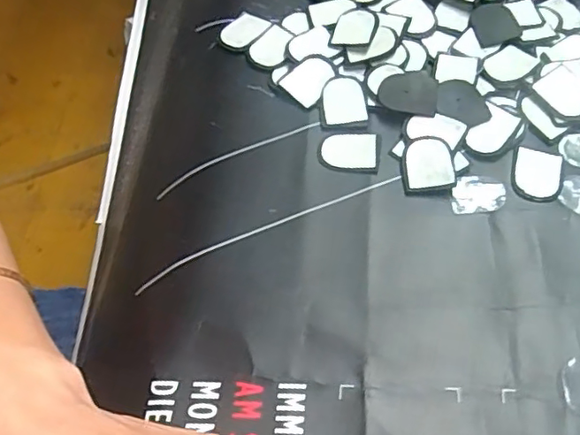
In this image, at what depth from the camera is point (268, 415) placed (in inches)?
9.57

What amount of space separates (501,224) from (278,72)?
159mm

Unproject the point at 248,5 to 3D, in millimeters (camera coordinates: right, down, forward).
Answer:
(-26, -140, 376)

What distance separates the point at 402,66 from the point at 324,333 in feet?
0.55

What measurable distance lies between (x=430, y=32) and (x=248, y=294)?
20.2 centimetres

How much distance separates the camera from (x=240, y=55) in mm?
356

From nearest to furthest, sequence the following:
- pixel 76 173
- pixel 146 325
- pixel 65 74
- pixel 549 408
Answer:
pixel 549 408
pixel 146 325
pixel 76 173
pixel 65 74

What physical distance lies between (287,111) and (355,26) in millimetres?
73

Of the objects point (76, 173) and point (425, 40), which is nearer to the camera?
point (425, 40)

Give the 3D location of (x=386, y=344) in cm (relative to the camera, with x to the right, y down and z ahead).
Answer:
(4.5, 5.8, 25.2)

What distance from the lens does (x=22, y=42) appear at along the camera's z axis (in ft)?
4.76

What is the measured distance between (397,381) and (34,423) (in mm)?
140

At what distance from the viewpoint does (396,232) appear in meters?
0.28

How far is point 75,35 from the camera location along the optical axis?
1.43m

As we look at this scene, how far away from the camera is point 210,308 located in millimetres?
274

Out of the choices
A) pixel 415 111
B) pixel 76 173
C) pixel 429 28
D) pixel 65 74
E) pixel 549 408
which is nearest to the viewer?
pixel 549 408

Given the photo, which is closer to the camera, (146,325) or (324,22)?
(146,325)

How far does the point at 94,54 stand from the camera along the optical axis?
136.2cm

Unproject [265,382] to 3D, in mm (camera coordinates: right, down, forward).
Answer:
(-10, 73, 250)

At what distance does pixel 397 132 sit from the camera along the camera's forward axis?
312 millimetres

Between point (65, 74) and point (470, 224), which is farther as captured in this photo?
point (65, 74)

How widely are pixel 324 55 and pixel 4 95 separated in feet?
4.12

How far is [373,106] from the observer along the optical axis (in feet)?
1.06
